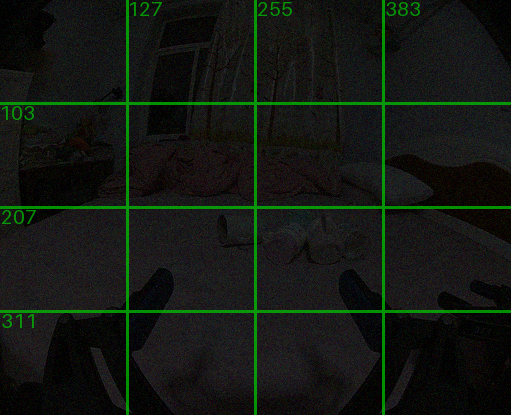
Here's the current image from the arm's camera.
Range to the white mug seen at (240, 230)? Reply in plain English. The distance between the lens and the white mug seen at (240, 230) is 486mm.
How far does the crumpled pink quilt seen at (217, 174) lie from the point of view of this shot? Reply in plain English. The crumpled pink quilt seen at (217, 174) is at a depth of 1118mm.
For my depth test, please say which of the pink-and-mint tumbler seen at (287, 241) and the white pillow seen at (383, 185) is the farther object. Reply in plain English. Comparing the white pillow seen at (383, 185) and the pink-and-mint tumbler seen at (287, 241), the more distant object is the white pillow.
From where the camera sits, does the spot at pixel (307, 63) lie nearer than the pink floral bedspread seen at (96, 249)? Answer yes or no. no
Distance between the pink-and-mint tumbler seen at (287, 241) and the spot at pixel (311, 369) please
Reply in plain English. The estimated distance from the spot at pixel (311, 369) to the pink-and-mint tumbler seen at (287, 241) is 287mm.
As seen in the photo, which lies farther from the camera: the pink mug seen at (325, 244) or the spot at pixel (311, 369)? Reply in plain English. Of the pink mug seen at (325, 244) and the spot at pixel (311, 369), the one farther from the camera is the pink mug seen at (325, 244).
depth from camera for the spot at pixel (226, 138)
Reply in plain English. As far as I can tell, the spot at pixel (226, 138) is 1373mm from the camera.
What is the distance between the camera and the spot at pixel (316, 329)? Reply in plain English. The photo places the spot at pixel (316, 329) at a depth of 225mm.
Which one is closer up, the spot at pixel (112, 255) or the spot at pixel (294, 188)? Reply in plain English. For the spot at pixel (112, 255) versus the spot at pixel (294, 188), closer to the camera is the spot at pixel (112, 255).
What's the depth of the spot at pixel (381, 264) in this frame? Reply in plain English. In this image, the depth of the spot at pixel (381, 264) is roughly 414mm.
